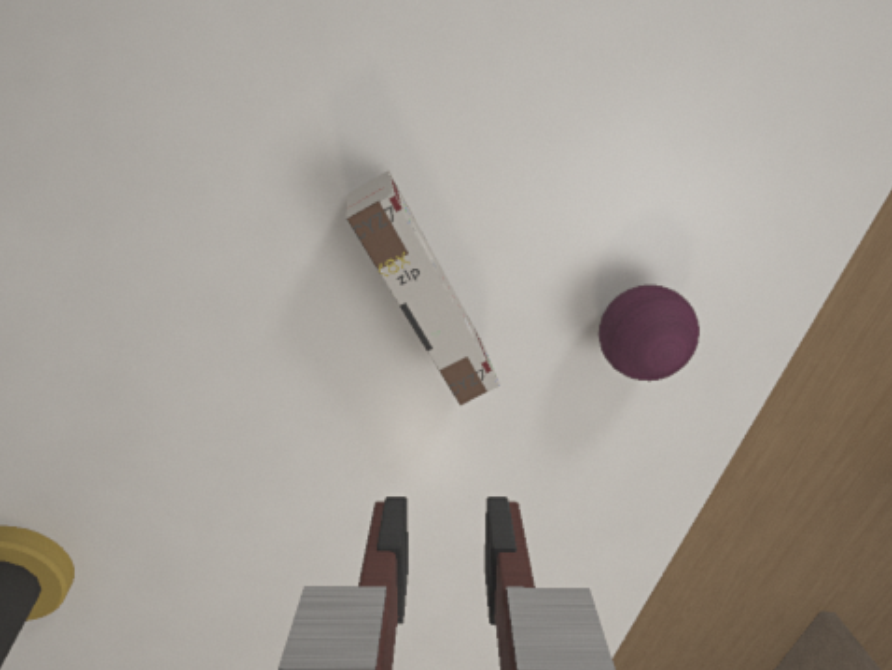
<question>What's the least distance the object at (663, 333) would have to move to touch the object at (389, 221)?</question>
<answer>Approximately 7.7 centimetres.</answer>
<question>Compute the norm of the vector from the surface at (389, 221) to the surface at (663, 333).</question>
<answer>Approximately 18.9 centimetres.</answer>
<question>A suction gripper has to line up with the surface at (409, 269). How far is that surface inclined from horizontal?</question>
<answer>Approximately 0°.</answer>
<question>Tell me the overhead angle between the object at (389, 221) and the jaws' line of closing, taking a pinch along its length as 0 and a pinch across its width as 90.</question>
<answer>Approximately 63°.</answer>
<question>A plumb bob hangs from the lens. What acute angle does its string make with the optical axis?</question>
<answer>Approximately 26°.</answer>
